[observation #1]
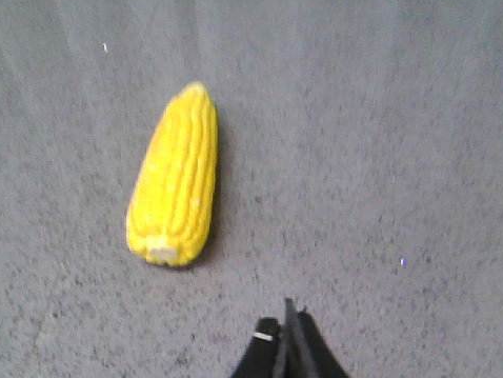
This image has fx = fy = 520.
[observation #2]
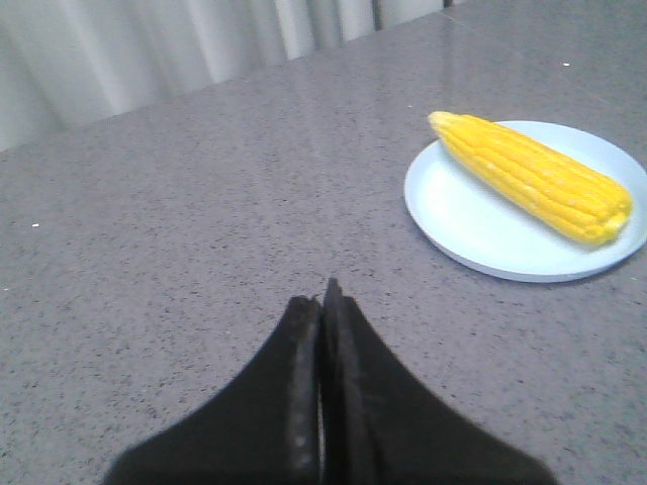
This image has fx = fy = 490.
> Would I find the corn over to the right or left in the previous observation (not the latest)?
Left
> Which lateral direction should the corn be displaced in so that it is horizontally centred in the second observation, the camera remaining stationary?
Left
